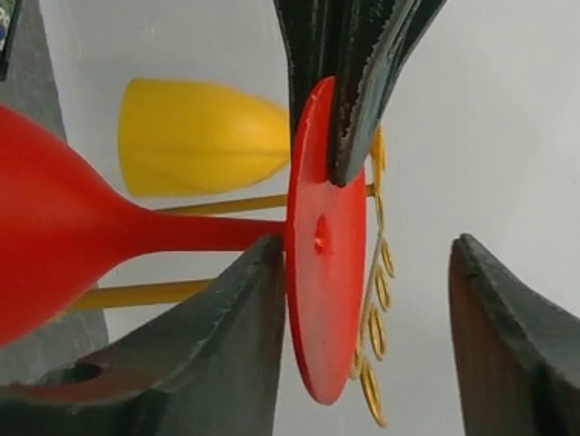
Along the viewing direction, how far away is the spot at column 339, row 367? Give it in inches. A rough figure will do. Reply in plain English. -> The distance from the camera to the spot at column 339, row 367 is 6 in.
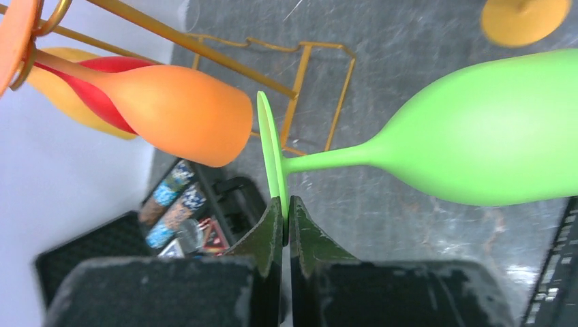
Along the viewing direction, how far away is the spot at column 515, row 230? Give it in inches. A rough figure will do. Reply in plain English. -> The distance from the camera to the spot at column 515, row 230 is 12 in.
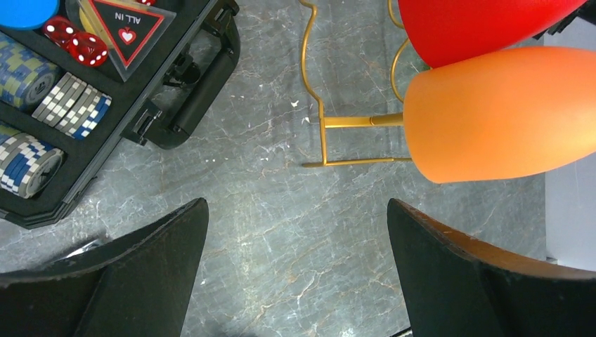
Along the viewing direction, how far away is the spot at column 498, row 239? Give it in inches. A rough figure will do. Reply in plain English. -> The distance from the camera to the spot at column 498, row 239 is 23 in.
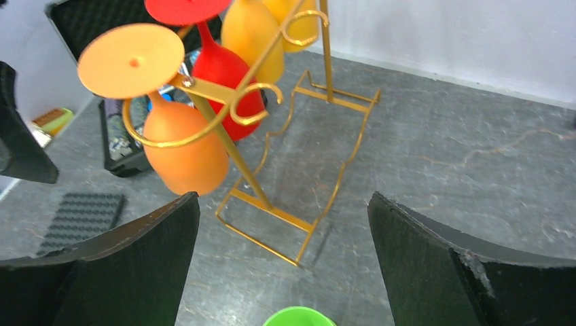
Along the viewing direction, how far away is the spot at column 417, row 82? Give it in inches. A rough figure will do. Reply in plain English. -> The distance from the camera to the spot at column 417, row 82 is 23 in.
